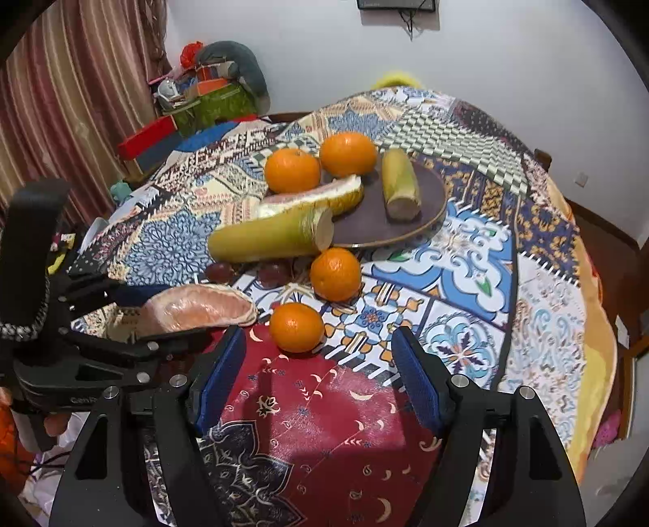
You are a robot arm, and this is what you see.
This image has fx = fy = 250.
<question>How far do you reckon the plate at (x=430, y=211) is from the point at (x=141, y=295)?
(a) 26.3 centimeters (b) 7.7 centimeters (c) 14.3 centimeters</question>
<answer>a</answer>
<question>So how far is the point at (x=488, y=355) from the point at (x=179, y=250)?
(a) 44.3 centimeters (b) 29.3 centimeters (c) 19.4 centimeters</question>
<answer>b</answer>
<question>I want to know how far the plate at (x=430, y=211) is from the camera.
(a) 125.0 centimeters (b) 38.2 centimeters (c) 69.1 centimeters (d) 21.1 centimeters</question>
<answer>d</answer>
